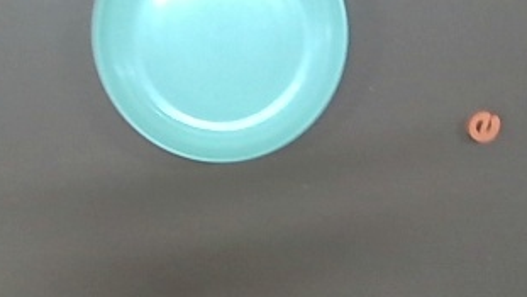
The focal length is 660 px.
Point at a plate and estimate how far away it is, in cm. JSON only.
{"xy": [217, 12], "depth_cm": 52.4}
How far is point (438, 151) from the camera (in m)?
0.557
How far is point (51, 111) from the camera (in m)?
0.543
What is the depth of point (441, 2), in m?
0.532
